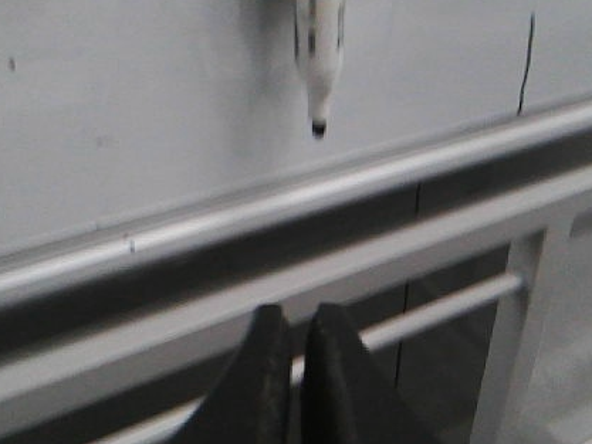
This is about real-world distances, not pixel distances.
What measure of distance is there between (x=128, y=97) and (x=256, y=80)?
4.2 centimetres

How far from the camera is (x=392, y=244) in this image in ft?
0.996

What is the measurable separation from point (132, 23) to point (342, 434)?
0.148m

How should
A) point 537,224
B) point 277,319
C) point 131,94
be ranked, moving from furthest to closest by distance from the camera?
point 537,224 → point 131,94 → point 277,319

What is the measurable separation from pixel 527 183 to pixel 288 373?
274mm

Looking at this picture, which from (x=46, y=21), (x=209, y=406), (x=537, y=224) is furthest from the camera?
(x=537, y=224)

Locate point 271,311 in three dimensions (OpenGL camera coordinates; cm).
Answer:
(-0.4, -1.4, -10.9)

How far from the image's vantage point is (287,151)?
246mm

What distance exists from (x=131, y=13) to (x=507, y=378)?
1.052 feet

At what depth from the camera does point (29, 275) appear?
8.57 inches

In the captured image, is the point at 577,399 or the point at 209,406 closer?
the point at 209,406

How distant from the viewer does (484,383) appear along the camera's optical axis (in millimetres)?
434

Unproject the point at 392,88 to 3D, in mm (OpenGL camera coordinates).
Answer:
(36, 49, -255)

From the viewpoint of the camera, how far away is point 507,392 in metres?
0.428

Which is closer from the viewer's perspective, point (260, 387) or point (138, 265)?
point (260, 387)

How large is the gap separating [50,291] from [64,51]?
7.9cm

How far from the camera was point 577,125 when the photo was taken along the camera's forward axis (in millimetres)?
317

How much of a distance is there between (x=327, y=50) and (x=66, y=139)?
80 mm

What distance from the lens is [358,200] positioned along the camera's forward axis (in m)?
0.274

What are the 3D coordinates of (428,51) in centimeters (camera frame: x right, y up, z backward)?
(4.9, 6.3, -25.5)

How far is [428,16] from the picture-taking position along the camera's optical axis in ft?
0.807

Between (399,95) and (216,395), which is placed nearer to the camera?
(216,395)

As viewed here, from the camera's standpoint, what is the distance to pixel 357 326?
1.098 feet
